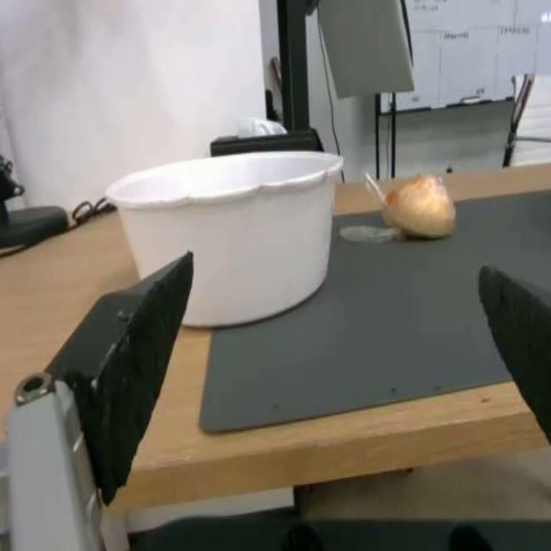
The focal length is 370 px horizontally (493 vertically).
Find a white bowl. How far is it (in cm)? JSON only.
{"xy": [234, 230], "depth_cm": 29.0}
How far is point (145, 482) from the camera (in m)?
0.219
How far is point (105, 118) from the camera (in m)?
0.773
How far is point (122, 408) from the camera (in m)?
0.085
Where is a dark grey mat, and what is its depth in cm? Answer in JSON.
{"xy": [413, 321], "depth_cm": 31.5}
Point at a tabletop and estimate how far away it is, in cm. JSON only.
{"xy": [23, 321], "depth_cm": 37.2}
